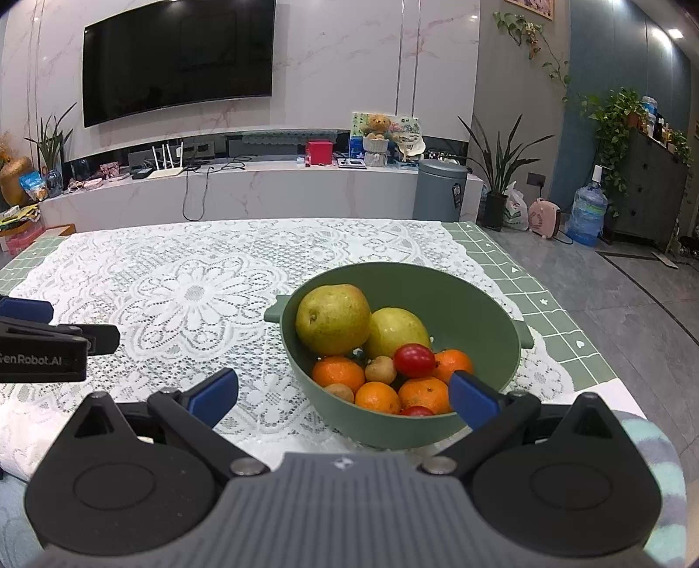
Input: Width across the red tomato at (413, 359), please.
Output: about 35 millimeters
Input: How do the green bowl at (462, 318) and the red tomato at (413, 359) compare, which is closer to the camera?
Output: the red tomato
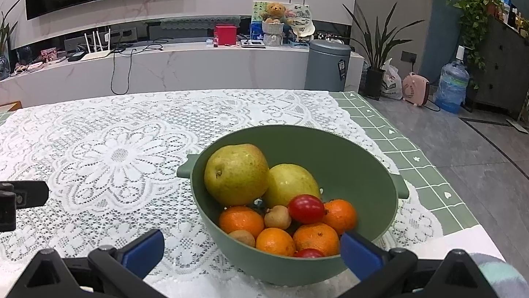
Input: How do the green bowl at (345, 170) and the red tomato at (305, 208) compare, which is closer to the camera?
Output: the red tomato
